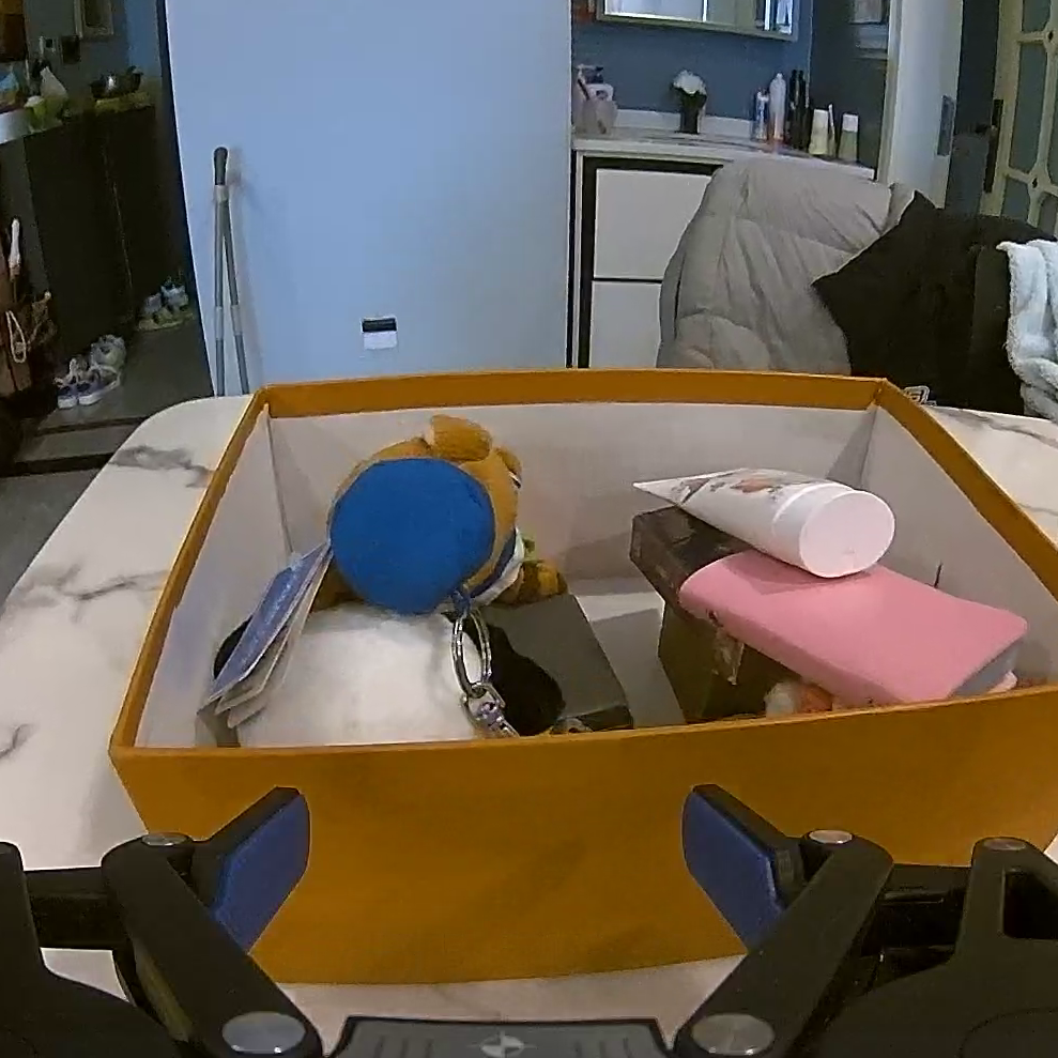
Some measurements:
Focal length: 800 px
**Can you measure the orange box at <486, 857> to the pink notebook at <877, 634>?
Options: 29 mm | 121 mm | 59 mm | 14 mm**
121 mm

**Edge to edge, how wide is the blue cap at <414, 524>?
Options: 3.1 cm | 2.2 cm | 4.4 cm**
4.4 cm

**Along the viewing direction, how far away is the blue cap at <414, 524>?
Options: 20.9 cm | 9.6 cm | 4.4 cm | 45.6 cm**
20.9 cm

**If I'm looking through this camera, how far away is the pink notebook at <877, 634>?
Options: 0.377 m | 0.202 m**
0.202 m

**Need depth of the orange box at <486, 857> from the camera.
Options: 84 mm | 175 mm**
175 mm

